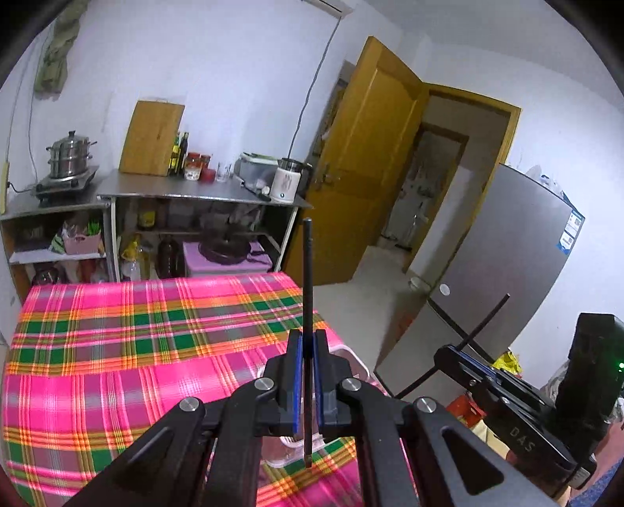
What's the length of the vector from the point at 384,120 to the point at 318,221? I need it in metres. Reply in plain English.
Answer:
0.89 m or so.
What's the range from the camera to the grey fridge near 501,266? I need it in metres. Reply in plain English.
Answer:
Estimated at 0.81 m.
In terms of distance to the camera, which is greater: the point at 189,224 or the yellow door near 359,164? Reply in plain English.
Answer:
The farther one is the yellow door near 359,164.
